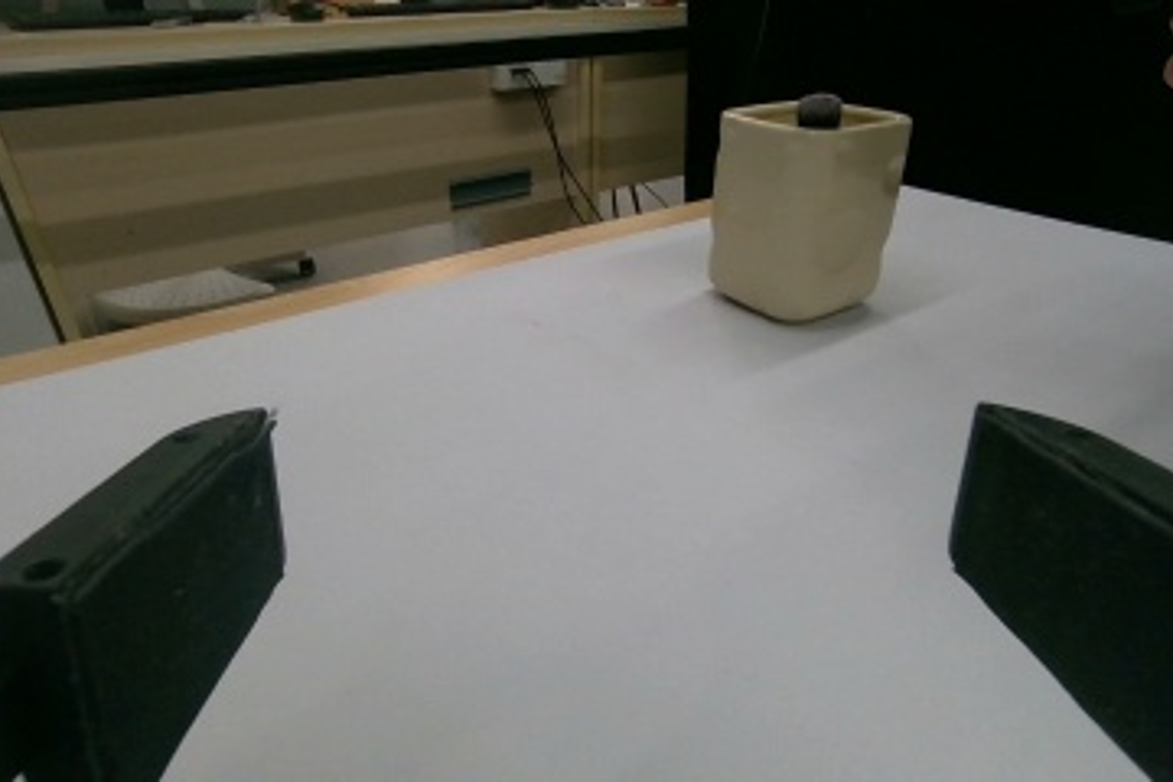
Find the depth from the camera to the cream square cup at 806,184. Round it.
14 inches
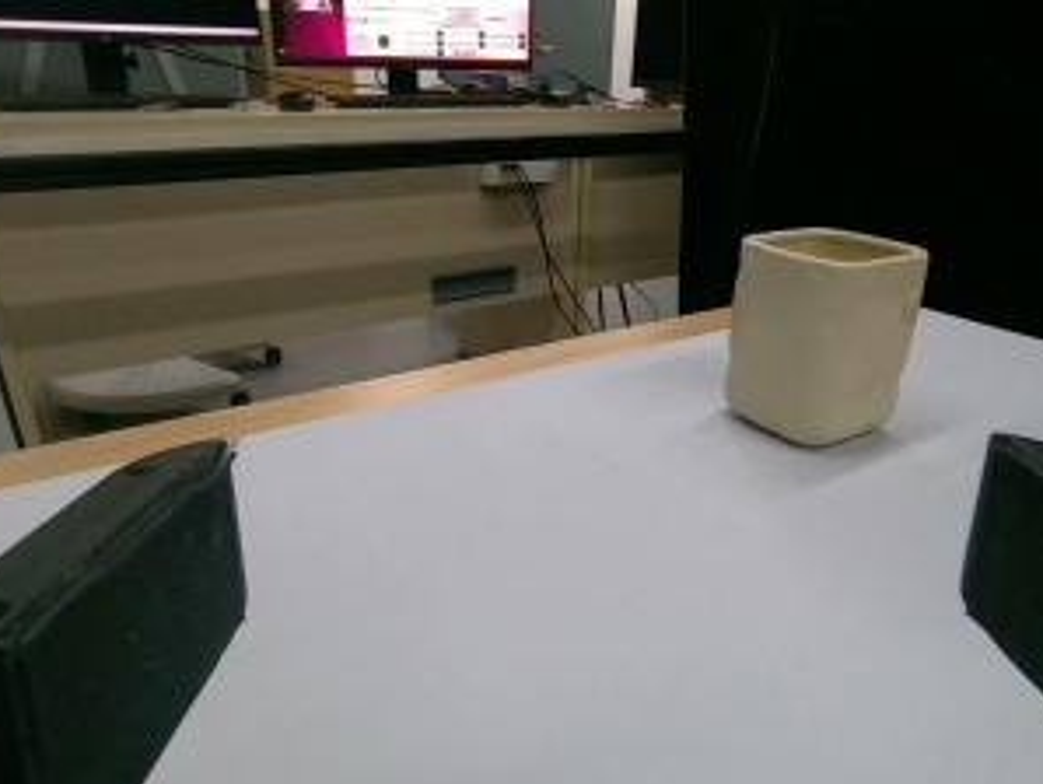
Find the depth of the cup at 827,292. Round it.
15 inches
